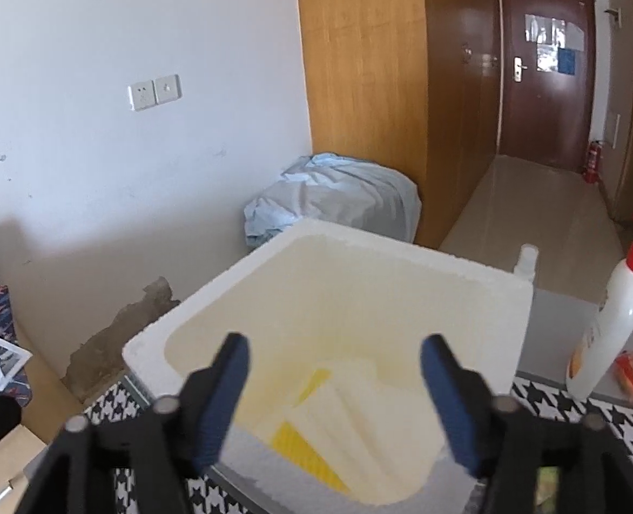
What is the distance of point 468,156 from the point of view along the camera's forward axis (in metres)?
1.933

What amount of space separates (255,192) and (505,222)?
1.626 meters

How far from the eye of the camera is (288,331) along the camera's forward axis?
250mm

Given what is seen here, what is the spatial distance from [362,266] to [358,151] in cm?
130.6

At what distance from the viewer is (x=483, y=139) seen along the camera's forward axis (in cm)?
225.4

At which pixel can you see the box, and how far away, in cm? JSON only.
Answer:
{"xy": [329, 297], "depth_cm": 26.2}

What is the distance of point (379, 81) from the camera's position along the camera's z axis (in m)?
1.189

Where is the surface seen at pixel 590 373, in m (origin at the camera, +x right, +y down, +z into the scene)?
(0.256, 0.112, 0.217)

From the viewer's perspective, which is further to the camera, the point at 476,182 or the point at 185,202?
the point at 476,182

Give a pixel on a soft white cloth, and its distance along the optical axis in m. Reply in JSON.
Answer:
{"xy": [366, 438], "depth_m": 0.239}

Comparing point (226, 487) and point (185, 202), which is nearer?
point (226, 487)

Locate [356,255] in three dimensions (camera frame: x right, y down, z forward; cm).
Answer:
(2.8, -0.1, 23.1)

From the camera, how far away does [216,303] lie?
0.624 feet

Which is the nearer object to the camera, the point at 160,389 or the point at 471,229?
the point at 160,389

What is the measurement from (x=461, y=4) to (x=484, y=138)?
1.321 metres

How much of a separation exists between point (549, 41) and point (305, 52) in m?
2.784

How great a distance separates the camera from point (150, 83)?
841 millimetres

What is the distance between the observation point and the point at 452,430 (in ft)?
0.241

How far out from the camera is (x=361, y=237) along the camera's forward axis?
0.234 metres
